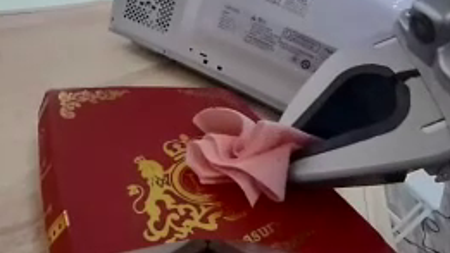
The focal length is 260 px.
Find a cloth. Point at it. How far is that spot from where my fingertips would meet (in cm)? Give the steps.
Where the fingertips would meet: at (222, 234), depth ~ 11.0 cm
Cloth: at (240, 155), depth ~ 14.9 cm
Forward = object depth - fingertip depth = 14.9 - 11.0 = 3.9 cm
Right of the fingertips ~ 1.3 cm
Down from the fingertips ~ -3.0 cm
Total distance = sqrt(forward**2 + right**2 + down**2) = sqrt(3.9**2 + 1.3**2 + (-3.0)**2) = 5.1 cm
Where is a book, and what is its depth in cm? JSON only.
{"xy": [106, 162], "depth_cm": 14.0}
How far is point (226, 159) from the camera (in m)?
0.15
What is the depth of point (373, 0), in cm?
23.3
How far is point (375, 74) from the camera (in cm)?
14.4
